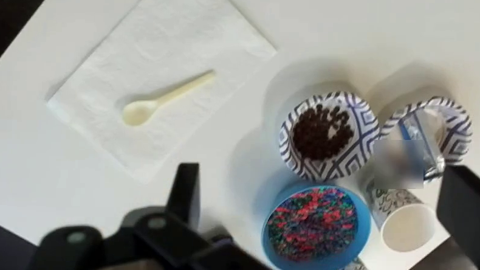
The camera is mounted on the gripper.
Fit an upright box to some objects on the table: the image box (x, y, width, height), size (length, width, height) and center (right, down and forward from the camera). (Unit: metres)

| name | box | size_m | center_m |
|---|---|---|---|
| patterned paper bowl | [279, 92, 101, 89] | [0.140, 0.136, 0.053] | [0.130, -0.004, 0.670] |

